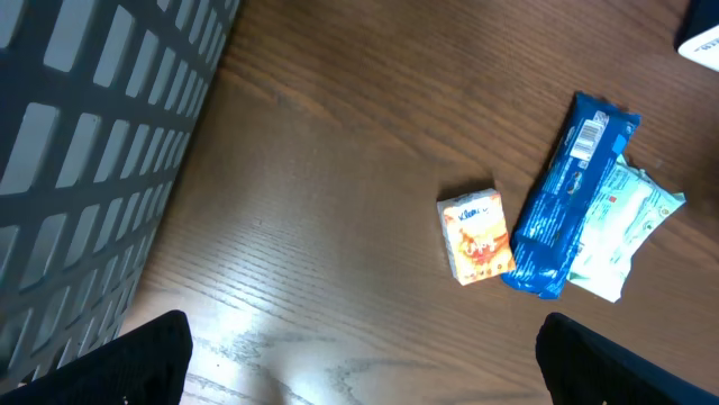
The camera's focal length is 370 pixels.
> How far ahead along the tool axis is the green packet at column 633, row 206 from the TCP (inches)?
about 8.7 inches
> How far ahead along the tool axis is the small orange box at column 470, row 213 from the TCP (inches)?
about 8.1 inches
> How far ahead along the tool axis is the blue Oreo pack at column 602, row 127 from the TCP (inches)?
about 9.6 inches
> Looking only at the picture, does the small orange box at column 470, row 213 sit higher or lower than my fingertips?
higher
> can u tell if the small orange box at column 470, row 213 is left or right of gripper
right
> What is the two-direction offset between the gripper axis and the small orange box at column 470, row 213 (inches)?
right 3.6 inches, down 2.8 inches
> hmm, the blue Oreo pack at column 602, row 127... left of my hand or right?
right
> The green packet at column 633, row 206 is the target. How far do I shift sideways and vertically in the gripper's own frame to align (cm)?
right 24.4 centimeters, down 7.3 centimeters
